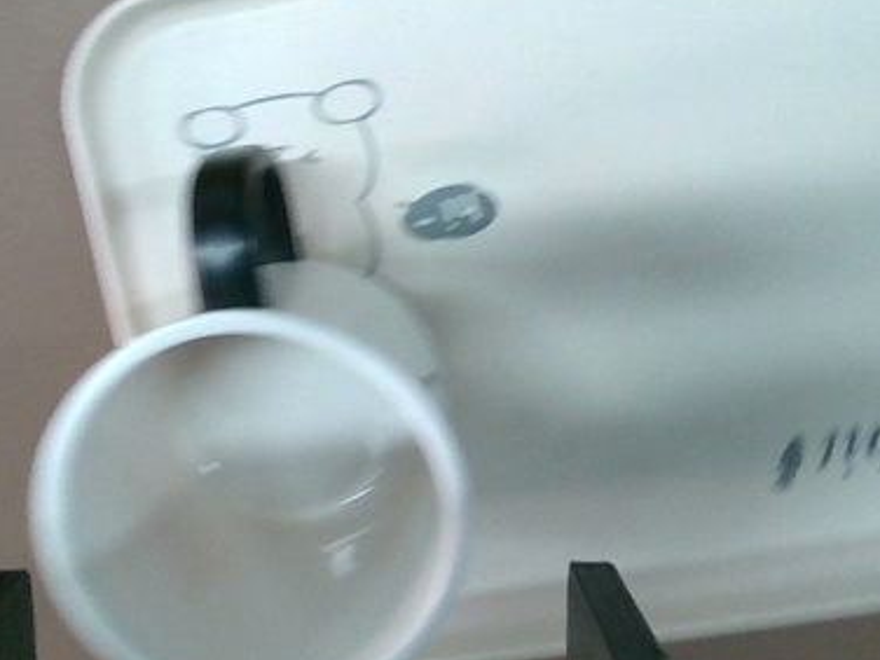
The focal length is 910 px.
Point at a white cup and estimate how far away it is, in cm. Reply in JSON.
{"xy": [246, 516], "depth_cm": 26.2}
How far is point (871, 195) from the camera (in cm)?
26.9
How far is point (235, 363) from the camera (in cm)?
26.0
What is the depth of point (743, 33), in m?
0.262
